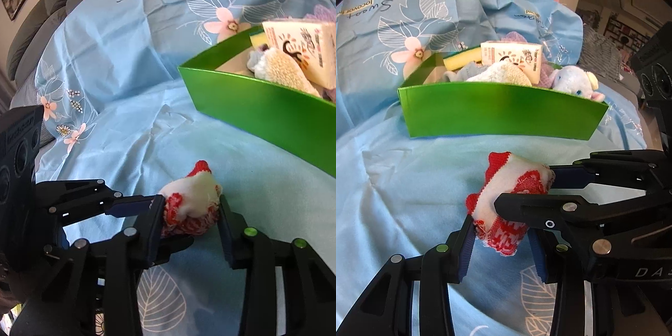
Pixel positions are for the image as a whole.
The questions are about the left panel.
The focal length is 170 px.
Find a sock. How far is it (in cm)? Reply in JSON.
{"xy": [191, 208], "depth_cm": 9.4}
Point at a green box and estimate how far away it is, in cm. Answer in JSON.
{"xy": [301, 130], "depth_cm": 11.5}
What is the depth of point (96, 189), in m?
0.14
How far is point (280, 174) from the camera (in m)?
0.14
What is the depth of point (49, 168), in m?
0.38
